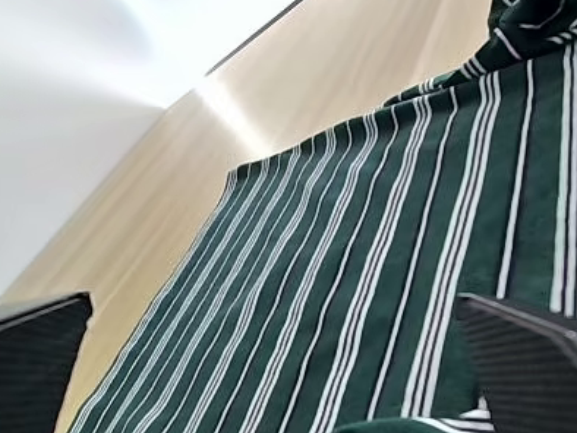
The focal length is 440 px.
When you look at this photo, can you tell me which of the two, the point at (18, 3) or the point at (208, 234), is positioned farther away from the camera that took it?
The point at (18, 3)
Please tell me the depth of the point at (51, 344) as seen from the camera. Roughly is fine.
8 centimetres
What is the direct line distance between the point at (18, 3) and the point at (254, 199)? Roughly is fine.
64 centimetres
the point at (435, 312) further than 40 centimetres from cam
No
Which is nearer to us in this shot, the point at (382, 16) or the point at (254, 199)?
The point at (254, 199)
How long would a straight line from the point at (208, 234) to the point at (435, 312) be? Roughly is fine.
24 centimetres
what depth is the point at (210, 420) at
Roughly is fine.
22 centimetres
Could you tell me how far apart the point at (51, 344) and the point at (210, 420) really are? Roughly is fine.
16 centimetres
